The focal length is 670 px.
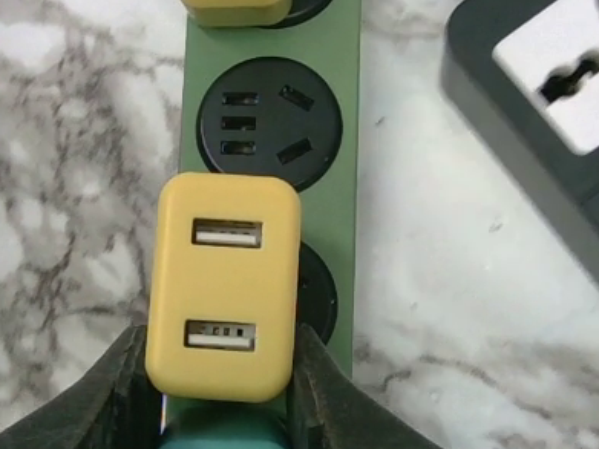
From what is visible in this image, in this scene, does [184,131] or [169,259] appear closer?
[169,259]

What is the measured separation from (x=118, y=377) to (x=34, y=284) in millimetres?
119

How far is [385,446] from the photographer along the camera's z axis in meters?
0.081

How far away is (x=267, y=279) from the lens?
114mm

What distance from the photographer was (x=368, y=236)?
193 mm

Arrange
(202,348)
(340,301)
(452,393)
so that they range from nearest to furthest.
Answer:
(202,348)
(340,301)
(452,393)

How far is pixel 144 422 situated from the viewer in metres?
0.087

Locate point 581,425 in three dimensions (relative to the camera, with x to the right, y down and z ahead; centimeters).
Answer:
(7.3, 5.2, 17.6)

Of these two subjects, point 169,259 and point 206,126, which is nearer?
point 169,259

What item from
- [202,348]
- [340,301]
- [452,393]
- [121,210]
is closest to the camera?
[202,348]

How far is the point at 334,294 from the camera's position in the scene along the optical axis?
6.28 inches

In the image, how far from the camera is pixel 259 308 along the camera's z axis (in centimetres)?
11.3

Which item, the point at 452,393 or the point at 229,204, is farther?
the point at 452,393

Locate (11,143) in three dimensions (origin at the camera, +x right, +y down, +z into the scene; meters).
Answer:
(-0.098, -0.027, 0.219)

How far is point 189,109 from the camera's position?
0.170 m

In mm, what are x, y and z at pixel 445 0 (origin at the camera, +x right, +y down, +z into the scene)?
(42, -65, 201)

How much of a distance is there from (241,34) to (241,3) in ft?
0.038

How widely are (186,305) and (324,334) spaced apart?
2.08 inches

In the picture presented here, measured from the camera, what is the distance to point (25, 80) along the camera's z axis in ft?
0.727

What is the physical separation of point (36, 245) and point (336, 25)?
0.118 metres

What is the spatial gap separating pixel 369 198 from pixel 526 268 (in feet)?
0.153

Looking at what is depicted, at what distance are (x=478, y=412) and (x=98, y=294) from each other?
0.117 meters

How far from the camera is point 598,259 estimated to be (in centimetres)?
16.5
